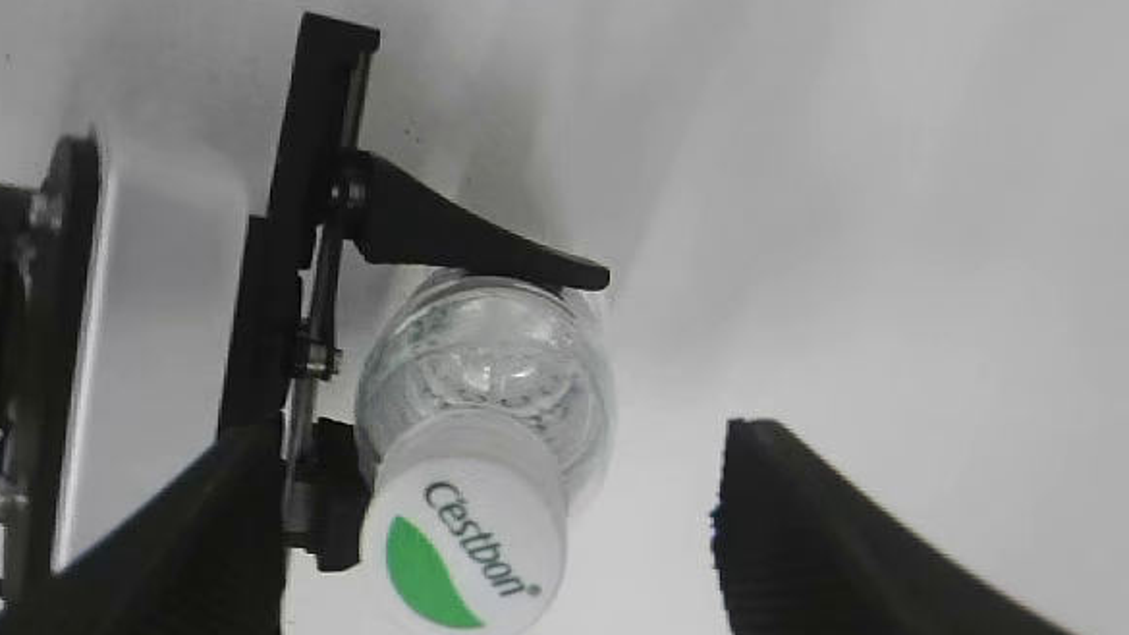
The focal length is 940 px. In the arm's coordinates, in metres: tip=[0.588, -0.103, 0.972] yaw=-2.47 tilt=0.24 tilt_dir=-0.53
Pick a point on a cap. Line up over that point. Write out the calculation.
Cap: pixel (466, 547)
Spot straight below the gripper: (520, 420)
Error right in the picture ≈ -0.007 m
Error up in the picture ≈ -0.016 m
Picture right, in the arm's axes = (cos(yaw), sin(yaw)) = (cos(-2.47), sin(-2.47)) = (-0.783, -0.622)
Picture up, in the arm's axes = (-sin(yaw), cos(yaw)) = (0.622, -0.783)
Move = error right × picture right + error up × picture up = -0.007 × (-0.783, -0.622) + (-0.016) × (0.622, -0.783) = (-0.004, 0.017) m
Goal = tip + move = (0.588, -0.103) + (-0.004, 0.017) = (0.584, -0.086) m
Length of the move = √((-0.004)² + 0.017²) = 0.017 m
Lined up to begin with (within 0.02 m)? 0.017 < 0.02, so yes
